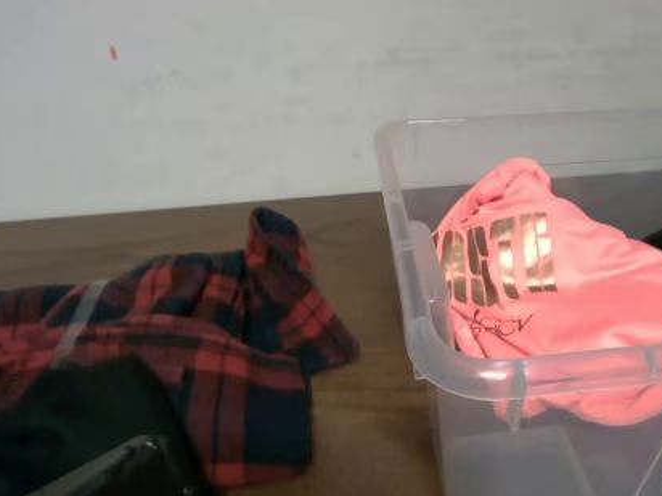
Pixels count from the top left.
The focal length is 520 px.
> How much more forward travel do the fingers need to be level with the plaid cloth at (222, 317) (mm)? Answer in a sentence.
The forward offset of the plaid cloth at (222, 317) from the gripper's fingertips along the approach axis is 219 mm.
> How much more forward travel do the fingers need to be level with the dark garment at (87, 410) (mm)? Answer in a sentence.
The forward offset of the dark garment at (87, 410) from the gripper's fingertips along the approach axis is 125 mm.
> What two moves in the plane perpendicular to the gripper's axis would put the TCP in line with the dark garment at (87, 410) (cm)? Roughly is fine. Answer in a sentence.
The in-plane displacement from the gripper axis to the dark garment at (87, 410) amounts to 15 cm left and 10 cm down.
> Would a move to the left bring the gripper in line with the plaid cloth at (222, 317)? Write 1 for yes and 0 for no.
1
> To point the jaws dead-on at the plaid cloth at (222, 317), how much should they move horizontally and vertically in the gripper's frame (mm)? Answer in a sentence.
The sideways and vertical offset from the gripper's axis to the plaid cloth at (222, 317) is 119 mm left and 98 mm down.
